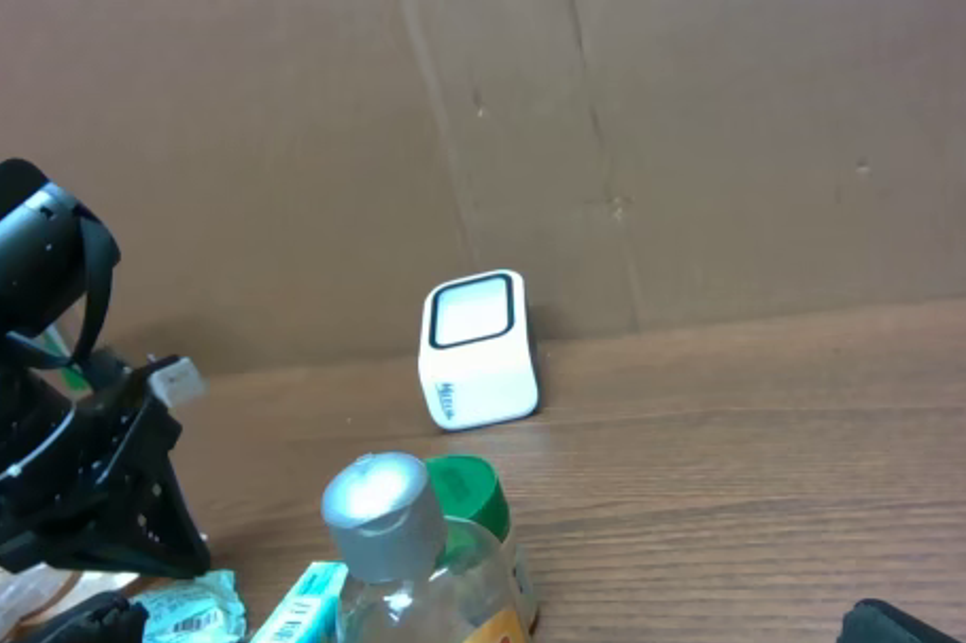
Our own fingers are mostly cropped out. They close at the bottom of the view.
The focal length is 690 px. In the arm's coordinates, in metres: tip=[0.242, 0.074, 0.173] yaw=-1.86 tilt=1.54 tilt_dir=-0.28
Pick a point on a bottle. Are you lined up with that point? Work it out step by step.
Bottle: pixel (442, 637)
Going straight down, the gripper lands: below the picture
Offset right in the picture ≈ -0.038 m
Offset up in the picture ≈ 0.071 m
Picture right, in the arm's axes = (cos(yaw), sin(yaw)) = (cos(-1.86), sin(-1.86)) = (-0.285, -0.958)
Picture up, in the arm's axes = (-sin(yaw), cos(yaw)) = (0.958, -0.285)
Move = offset right · picture right + offset up · picture up = -0.038 · (-0.285, -0.958) + 0.071 · (0.958, -0.285) = (0.079, 0.016) m
Goal = tip + move = (0.242, 0.074) + (0.079, 0.016) = (0.321, 0.090) m
Length of the move = √(0.079² + 0.016²) = 0.081 m
Lined up (within 0.02 m)? 0.081 ≥ 0.02, so no
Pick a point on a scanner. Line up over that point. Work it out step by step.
Scanner: pixel (476, 349)
Going straight down, the gripper lands: below the picture
Offset right in the picture ≈ -0.065 m
Offset up in the picture ≈ 0.419 m
Picture right, in the arm's axes = (cos(yaw), sin(yaw)) = (cos(-1.86), sin(-1.86)) = (-0.285, -0.958)
Picture up, in the arm's axes = (-sin(yaw), cos(yaw)) = (0.958, -0.285)
Move = offset right · picture right + offset up · picture up = -0.065 · (-0.285, -0.958) + 0.419 · (0.958, -0.285) = (0.420, -0.057) m
Goal = tip + move = (0.242, 0.074) + (0.420, -0.057) = (0.662, 0.017) m
Length of the move = √(0.420² + (-0.057)²) = 0.424 m
Lined up to begin with (within 0.02 m)? 0.424 ≥ 0.02, so no
